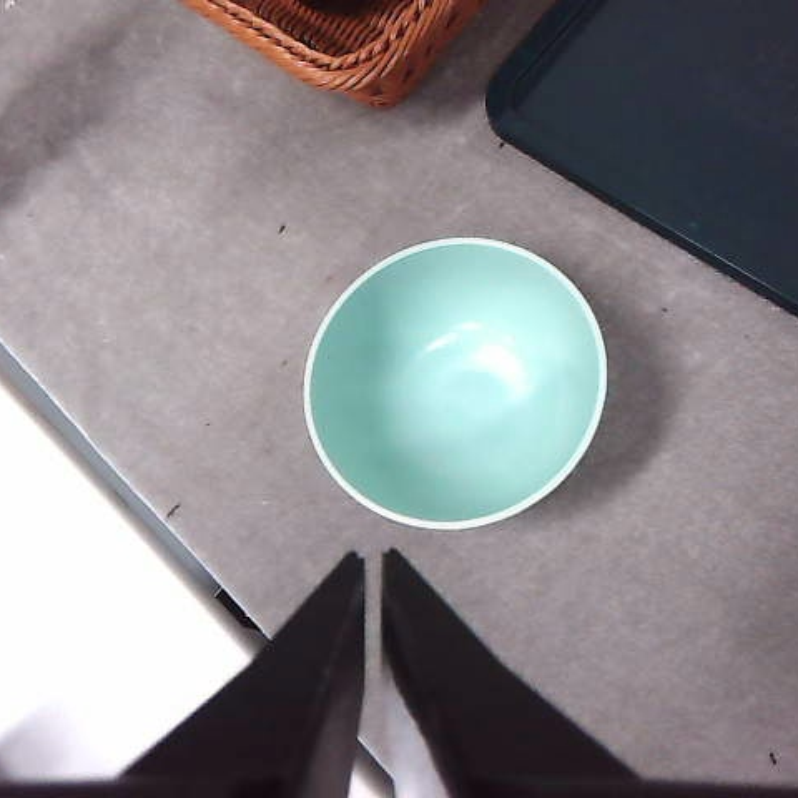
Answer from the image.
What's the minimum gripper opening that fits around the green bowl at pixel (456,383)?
Around 11.6 cm across.
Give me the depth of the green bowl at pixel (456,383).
Maybe 34.5 cm.
